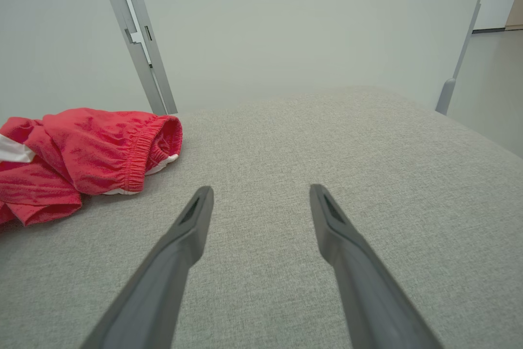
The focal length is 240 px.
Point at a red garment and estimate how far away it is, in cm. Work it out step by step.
Position in the image: (98, 148)
Edges: (43, 118), (71, 214)
Span in the image = sqrt((71 - 43)**2 + (214 - 118)**2) = 100 px
Actual span ~ 10.0 cm
Depth = focal length * actual span / span in the image = 240 * 10.0 / 100 = 24.0 cm
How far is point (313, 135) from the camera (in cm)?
32.7
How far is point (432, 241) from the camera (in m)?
0.192
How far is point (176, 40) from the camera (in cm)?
65.4
